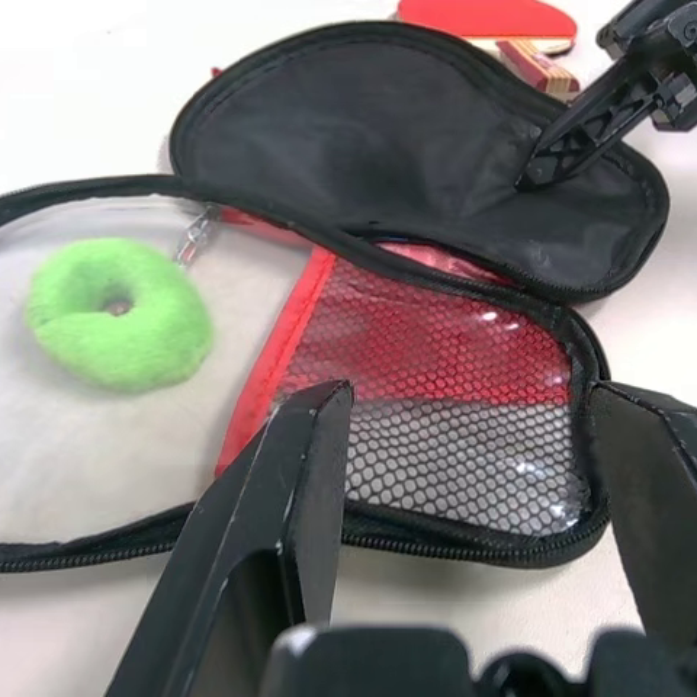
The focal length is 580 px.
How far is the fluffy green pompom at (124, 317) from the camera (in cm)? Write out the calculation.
Physical span ≈ 6.5 cm
Edges: (44, 264), (197, 366)
Span in pixels = sqrt((197 - 44)^2 + (366 - 264)^2) = 184 px
Distance from the camera = focal length * physical span / span in pixels = 580 * 6.5 / 184 = 20.5 cm
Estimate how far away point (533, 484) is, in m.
0.167
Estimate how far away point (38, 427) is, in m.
0.177
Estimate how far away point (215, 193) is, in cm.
23.9
